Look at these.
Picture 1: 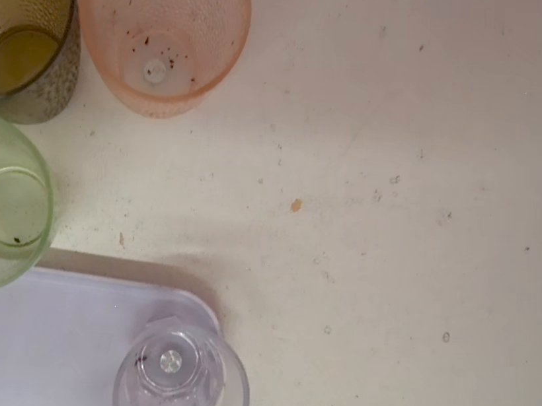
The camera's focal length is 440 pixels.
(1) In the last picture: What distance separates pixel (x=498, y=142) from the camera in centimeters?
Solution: 34.2 cm from the camera.
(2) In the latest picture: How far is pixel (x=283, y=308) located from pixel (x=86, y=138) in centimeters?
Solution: 15.9 cm
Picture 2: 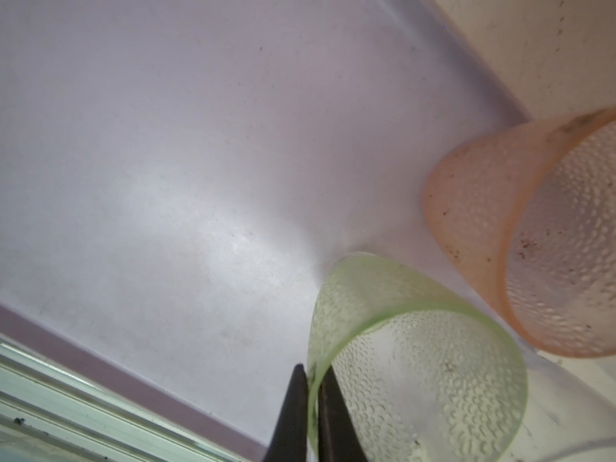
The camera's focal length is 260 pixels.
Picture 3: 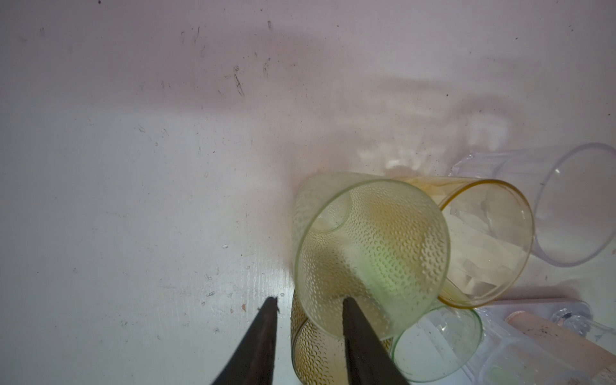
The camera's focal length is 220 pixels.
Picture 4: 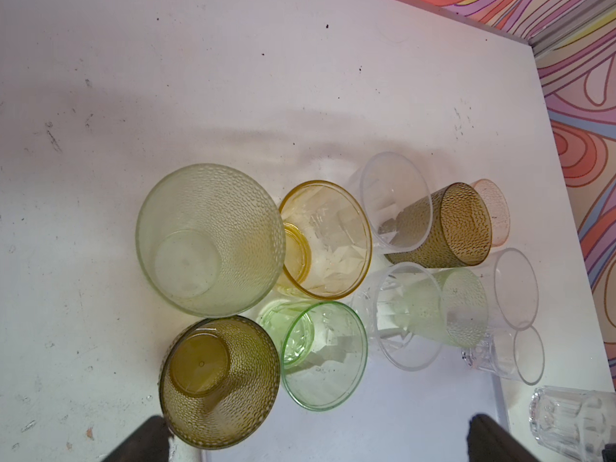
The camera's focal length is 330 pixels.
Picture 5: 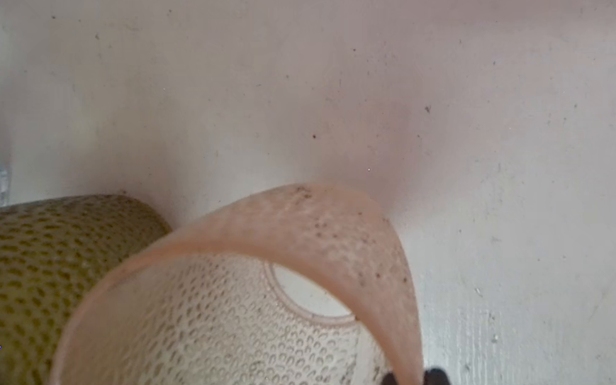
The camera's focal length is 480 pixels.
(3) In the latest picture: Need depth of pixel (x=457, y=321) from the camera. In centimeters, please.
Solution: 19.6 cm or so.
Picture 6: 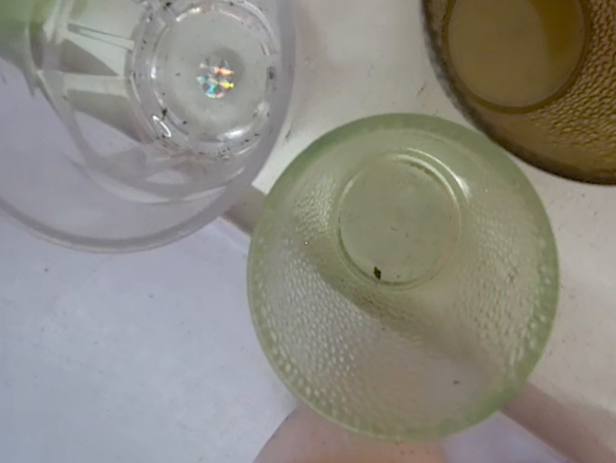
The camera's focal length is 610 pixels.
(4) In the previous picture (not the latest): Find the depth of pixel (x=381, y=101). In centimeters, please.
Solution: It's roughly 18.1 cm from the lens.
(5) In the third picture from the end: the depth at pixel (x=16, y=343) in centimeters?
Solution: About 21.3 cm.
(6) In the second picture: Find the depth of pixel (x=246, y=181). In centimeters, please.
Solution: Approximately 14.4 cm.
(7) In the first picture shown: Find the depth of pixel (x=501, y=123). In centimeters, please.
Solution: The camera is 34.3 cm from pixel (x=501, y=123).
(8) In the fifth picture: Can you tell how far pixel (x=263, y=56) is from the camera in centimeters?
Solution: It's 18.7 cm away.
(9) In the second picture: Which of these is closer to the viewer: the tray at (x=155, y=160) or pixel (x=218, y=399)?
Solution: The tray at (x=155, y=160).
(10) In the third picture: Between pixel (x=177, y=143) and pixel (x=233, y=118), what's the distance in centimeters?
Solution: roughly 5.1 cm
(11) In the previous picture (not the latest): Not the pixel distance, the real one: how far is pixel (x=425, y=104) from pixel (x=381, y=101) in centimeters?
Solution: Estimated: 1.7 cm.
